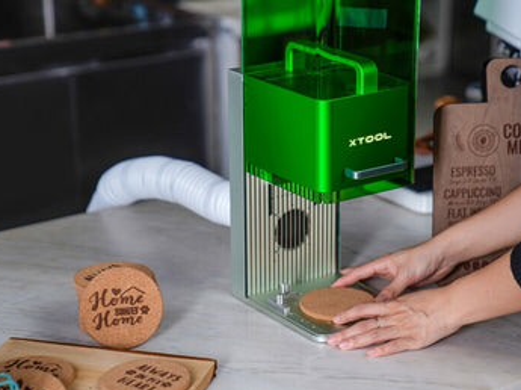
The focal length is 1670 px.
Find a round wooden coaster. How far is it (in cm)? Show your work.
Pixel: (145, 381)
Opposite edges: (98, 384), (191, 377)
Apparent span = √((191 - 98)² + (384 - 377)²) = 93 px
True span ≈ 10.3 cm
Depth = focal length × true span / apparent span = 1670 × 10.3 / 93 = 185.0 cm
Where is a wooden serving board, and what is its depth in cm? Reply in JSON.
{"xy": [104, 362], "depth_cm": 190.9}
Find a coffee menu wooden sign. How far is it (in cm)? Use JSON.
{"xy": [497, 144], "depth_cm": 215.2}
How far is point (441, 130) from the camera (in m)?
2.134
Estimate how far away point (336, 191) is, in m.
1.944
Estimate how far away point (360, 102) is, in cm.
191.7
